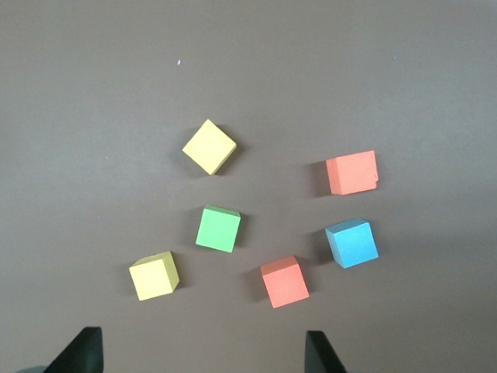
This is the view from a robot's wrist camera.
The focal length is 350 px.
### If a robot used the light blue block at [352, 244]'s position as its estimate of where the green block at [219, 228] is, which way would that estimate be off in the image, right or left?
Right

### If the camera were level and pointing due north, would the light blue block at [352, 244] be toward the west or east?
East

